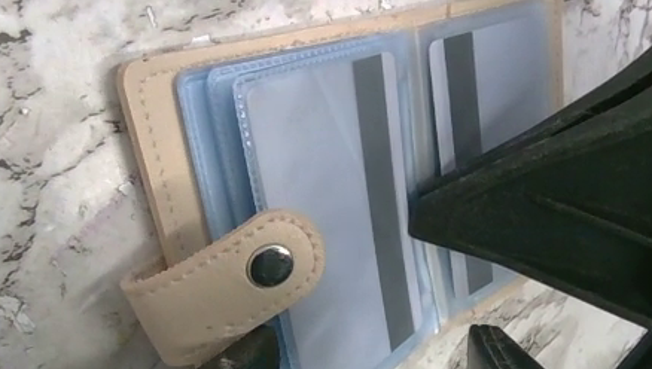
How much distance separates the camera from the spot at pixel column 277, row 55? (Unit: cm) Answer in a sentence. The range from the camera to the spot at pixel column 277, row 55 is 15.8 cm.
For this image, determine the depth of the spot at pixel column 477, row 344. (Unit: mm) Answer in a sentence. Along the camera's viewing axis, the spot at pixel column 477, row 344 is 127 mm out.
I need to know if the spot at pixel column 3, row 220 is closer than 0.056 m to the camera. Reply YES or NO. NO
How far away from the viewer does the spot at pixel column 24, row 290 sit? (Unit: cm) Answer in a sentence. The distance from the camera to the spot at pixel column 24, row 290 is 13.3 cm.
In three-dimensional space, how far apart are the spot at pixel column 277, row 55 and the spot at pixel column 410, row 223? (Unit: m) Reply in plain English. Straight-line distance, the spot at pixel column 277, row 55 to the spot at pixel column 410, row 223: 0.064 m.
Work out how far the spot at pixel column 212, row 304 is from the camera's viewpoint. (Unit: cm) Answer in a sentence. The camera sees the spot at pixel column 212, row 304 at a depth of 13.8 cm.
